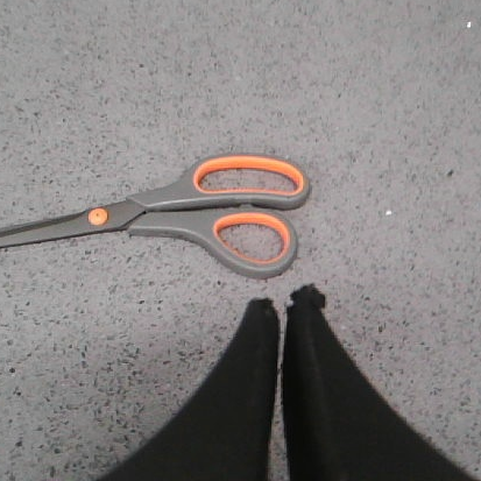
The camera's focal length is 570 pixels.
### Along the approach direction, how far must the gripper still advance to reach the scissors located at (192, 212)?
20.3cm forward.

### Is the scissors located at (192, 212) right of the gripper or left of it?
Should be left.

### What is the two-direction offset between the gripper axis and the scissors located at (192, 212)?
Move the gripper 4.9cm left and 6.1cm down.

